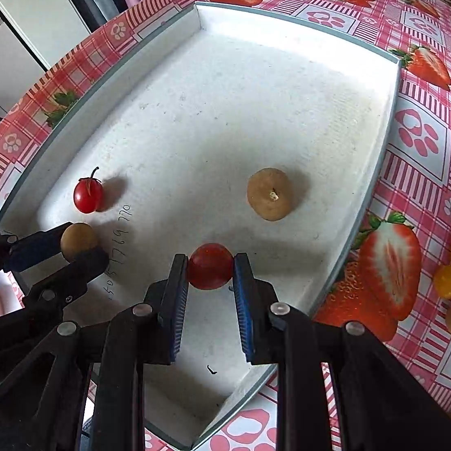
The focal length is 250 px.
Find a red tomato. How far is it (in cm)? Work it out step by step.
Position in the image: (210, 265)
Edge pixels: (210, 243), (210, 290)
Span in pixels = 290 - 243 = 47 px
Real span ≈ 2.3 cm
Depth = focal length × real span / span in pixels = 250 × 2.3 / 47 = 12.2 cm
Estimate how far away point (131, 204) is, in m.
0.16
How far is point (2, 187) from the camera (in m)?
0.18
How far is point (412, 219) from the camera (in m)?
0.12
